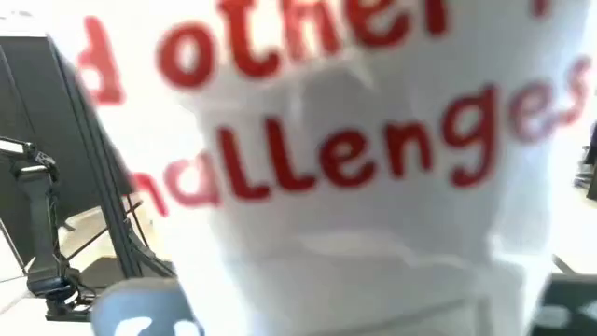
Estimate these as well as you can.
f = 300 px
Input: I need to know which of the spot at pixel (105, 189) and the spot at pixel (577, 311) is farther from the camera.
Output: the spot at pixel (105, 189)
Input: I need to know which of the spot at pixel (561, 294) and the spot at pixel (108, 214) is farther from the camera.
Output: the spot at pixel (108, 214)
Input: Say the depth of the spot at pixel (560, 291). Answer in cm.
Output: 3.4 cm
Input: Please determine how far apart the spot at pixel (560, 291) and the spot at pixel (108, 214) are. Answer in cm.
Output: 78.4 cm
